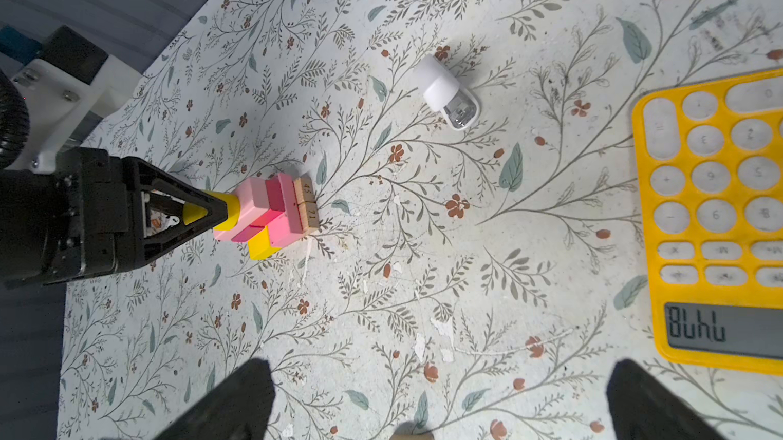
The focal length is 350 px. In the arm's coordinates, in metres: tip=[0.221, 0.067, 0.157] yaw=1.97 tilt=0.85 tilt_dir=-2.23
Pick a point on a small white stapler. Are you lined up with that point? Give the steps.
Small white stapler: pixel (446, 94)
Going straight down, the gripper lands at: (551, 316)
Offset right in the picture ≈ -0.051 m
Offset up in the picture ≈ 0.138 m
Picture right, in the arm's axes = (cos(yaw), sin(yaw)) = (cos(1.97), sin(1.97)) = (-0.389, 0.921)
Picture up, in the arm's axes = (-sin(yaw), cos(yaw)) = (-0.921, -0.389)
Move = offset right * picture right + offset up * picture up = -0.051 * (-0.389, 0.921) + 0.138 * (-0.921, -0.389) = (-0.107, -0.101) m
Target = tip + move = (0.221, 0.067) + (-0.107, -0.101) = (0.114, -0.034) m
Distance to move = sqrt((-0.107)^2 + (-0.101)^2) = 0.147 m
Lined up (within 0.02 m)? 0.147 >= 0.02, so no
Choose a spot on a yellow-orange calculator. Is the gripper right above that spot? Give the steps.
Yellow-orange calculator: pixel (756, 222)
Going straight down, the gripper lands at: (551, 316)
Offset right in the picture ≈ 0.105 m
Offset up in the picture ≈ 0.047 m
Picture right, in the arm's axes = (cos(yaw), sin(yaw)) = (cos(1.97), sin(1.97)) = (-0.389, 0.921)
Picture up, in the arm's axes = (-sin(yaw), cos(yaw)) = (-0.921, -0.389)
Move = offset right * picture right + offset up * picture up = 0.105 * (-0.389, 0.921) + 0.047 * (-0.921, -0.389) = (-0.084, 0.078) m
Target = tip + move = (0.221, 0.067) + (-0.084, 0.078) = (0.137, 0.145) m
Distance to move = sqrt((-0.084)^2 + 0.078^2) = 0.115 m
Lined up (within 0.02 m)? 0.115 >= 0.02, so no
